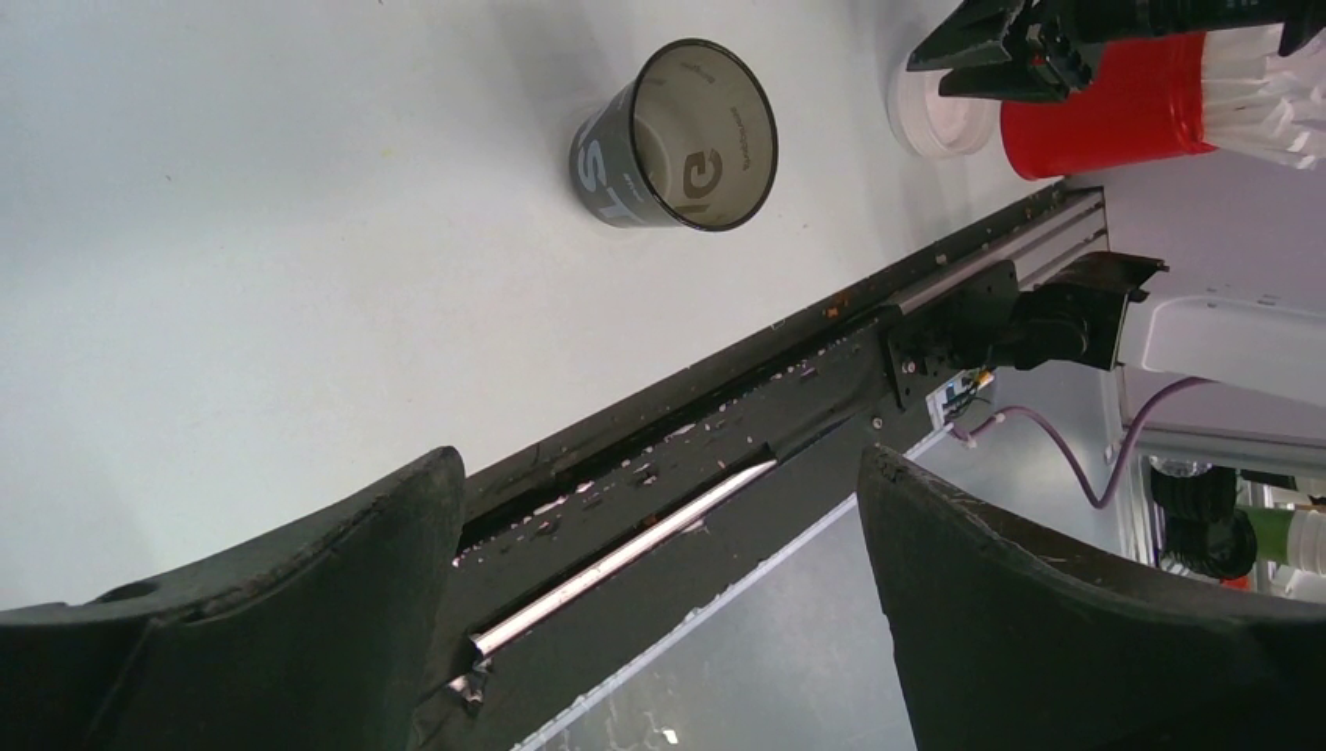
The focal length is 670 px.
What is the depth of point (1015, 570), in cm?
8.2
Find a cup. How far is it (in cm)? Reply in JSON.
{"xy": [674, 152], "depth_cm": 39.1}
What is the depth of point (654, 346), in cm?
41.8
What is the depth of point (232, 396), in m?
0.29
